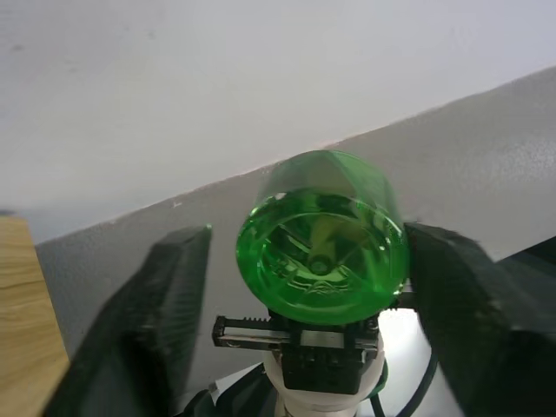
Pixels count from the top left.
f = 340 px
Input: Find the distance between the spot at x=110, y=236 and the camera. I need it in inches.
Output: 27.2 inches
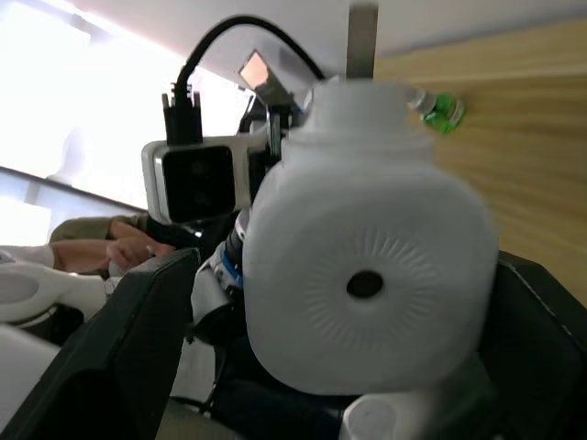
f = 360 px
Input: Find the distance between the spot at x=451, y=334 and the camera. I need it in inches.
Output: 3.3 inches
